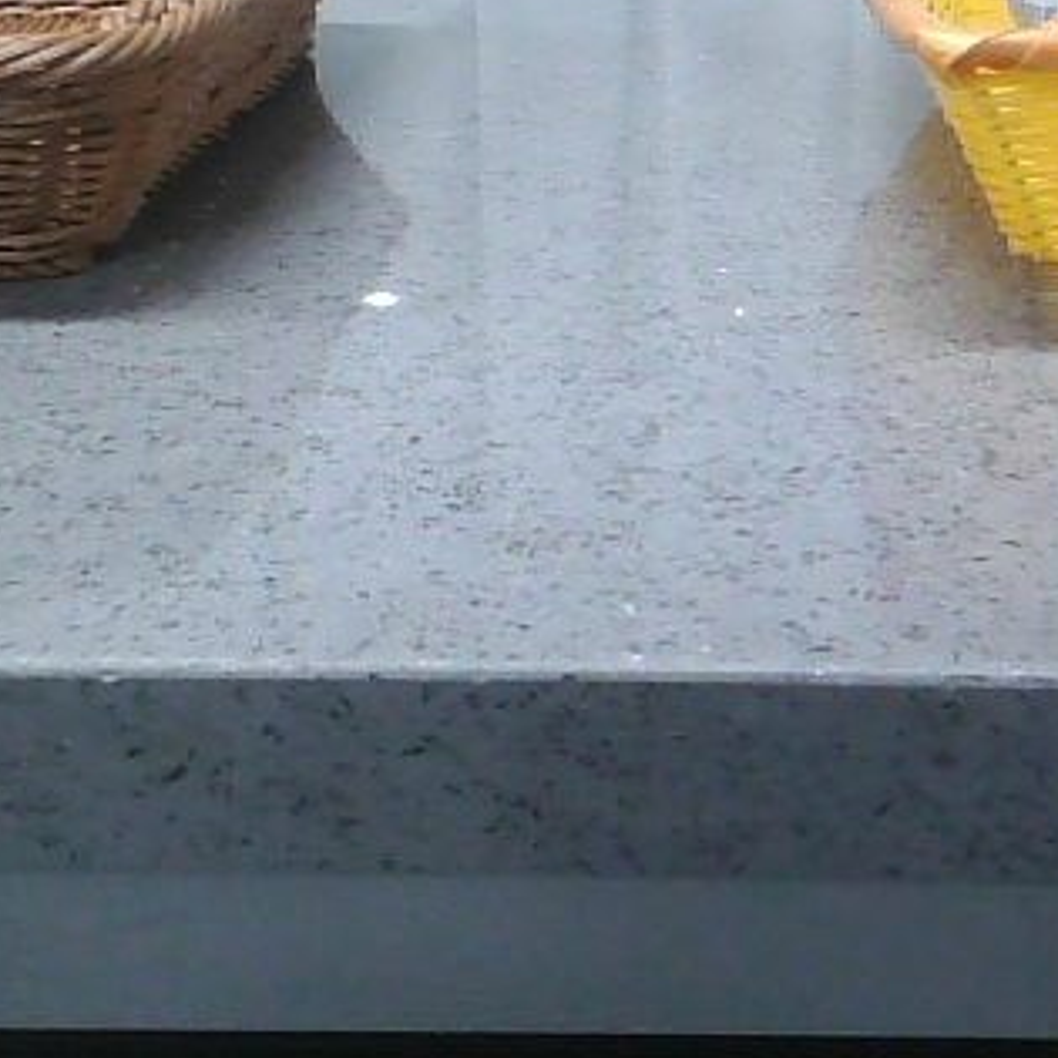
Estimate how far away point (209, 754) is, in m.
0.258
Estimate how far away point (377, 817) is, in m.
0.262
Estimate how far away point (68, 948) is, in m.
0.298
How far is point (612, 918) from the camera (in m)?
0.294
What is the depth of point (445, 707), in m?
0.254
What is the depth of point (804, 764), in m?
0.257
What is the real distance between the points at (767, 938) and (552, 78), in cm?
63.0
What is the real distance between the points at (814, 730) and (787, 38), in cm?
65.9
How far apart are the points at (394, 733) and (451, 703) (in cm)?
1.1
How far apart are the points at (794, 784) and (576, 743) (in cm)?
3.5
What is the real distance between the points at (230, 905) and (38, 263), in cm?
18.4
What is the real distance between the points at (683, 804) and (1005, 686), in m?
0.054
